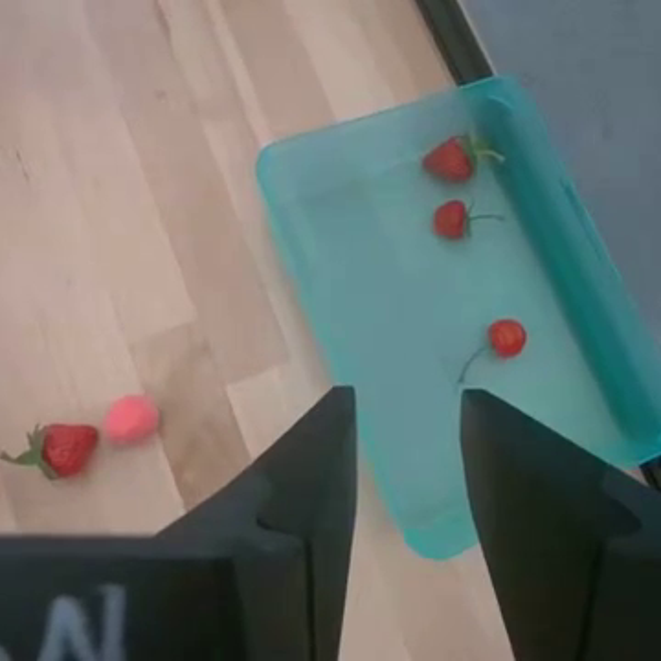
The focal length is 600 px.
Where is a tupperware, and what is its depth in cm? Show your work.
Position in the image: (382, 276)
Opposite edges: (327, 366), (597, 236)
Apparent size = √((597 − 327)² + (366 − 236)²) = 300 px
Real size ≈ 19.1 cm
Distance = focal length × real size ÷ apparent size = 600 × 19.1 ÷ 300 = 38.2 cm
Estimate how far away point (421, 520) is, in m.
0.378
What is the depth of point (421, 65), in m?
0.458
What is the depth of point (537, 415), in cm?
40.2
